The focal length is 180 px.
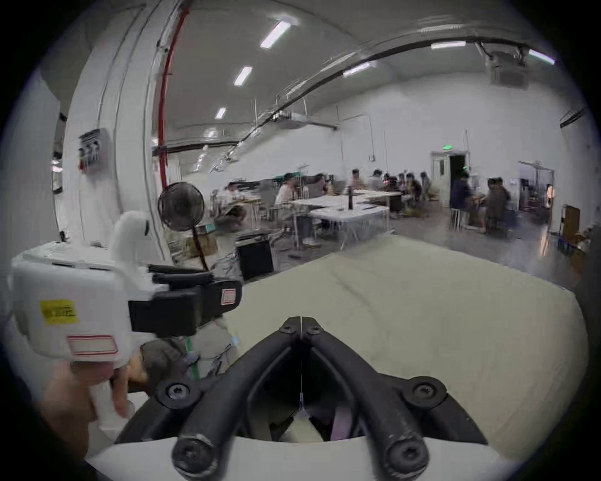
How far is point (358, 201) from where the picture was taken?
6.258 ft

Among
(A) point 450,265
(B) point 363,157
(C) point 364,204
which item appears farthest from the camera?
(B) point 363,157

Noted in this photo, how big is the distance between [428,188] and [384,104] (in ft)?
15.978

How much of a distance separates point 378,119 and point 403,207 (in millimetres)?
5150

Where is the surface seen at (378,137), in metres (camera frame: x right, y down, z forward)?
(3.397, -4.491, 6.478)

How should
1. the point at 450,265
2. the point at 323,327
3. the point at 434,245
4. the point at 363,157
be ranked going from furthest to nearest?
the point at 363,157
the point at 434,245
the point at 450,265
the point at 323,327

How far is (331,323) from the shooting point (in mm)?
609

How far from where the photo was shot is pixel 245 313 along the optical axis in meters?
0.710

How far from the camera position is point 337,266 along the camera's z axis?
1039 mm

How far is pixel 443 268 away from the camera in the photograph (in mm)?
826

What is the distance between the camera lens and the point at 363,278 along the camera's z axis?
2.869 ft

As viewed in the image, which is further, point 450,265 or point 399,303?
point 450,265

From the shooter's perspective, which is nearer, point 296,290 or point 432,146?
point 296,290

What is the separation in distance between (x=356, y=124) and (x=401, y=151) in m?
2.703

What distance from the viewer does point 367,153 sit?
23.641 ft

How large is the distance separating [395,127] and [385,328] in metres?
7.966

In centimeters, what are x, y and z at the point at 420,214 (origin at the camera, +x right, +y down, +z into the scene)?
(310.2, -67.5, 390.6)

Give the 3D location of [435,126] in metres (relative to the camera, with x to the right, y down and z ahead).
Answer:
(4.885, -4.105, 4.307)

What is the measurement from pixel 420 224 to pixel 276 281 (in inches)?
148.37

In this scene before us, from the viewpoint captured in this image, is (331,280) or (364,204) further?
(364,204)

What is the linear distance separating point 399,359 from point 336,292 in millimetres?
423

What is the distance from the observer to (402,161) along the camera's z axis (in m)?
5.973

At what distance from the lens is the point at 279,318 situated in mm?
663
